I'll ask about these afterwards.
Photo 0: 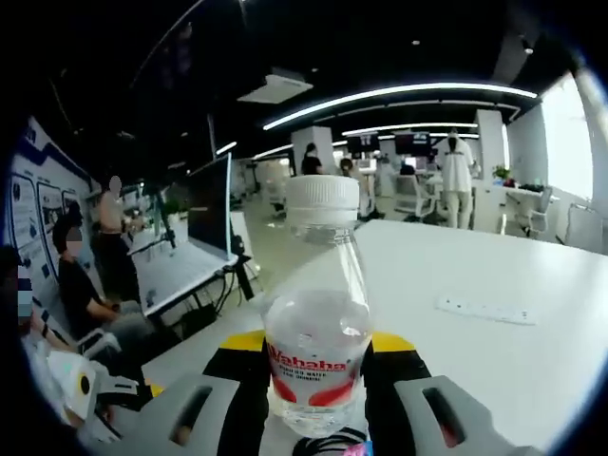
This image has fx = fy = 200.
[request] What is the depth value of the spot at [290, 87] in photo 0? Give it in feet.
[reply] 8.0 feet
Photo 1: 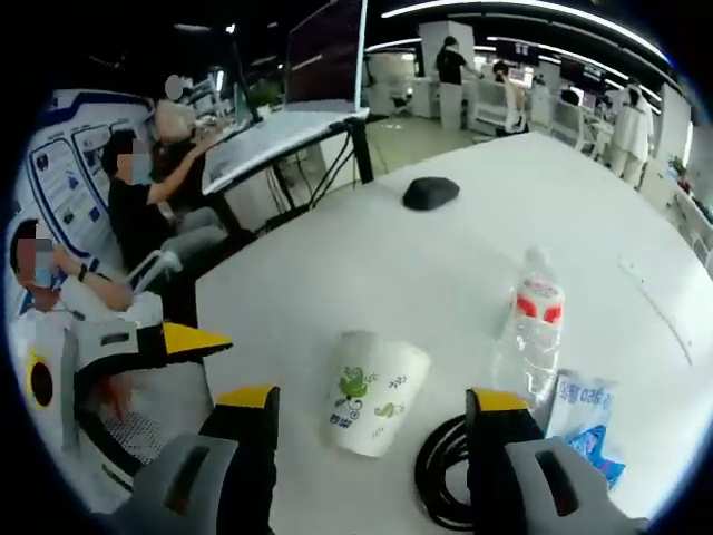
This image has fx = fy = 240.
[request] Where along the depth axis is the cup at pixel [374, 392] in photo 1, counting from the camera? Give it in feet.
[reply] 0.5 feet
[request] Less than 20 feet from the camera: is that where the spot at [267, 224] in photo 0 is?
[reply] yes
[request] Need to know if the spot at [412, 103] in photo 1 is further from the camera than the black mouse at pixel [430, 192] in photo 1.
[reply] yes
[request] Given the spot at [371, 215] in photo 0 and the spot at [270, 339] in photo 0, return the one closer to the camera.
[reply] the spot at [270, 339] in photo 0
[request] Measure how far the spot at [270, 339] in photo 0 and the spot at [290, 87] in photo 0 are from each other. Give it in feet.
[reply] 11.0 feet
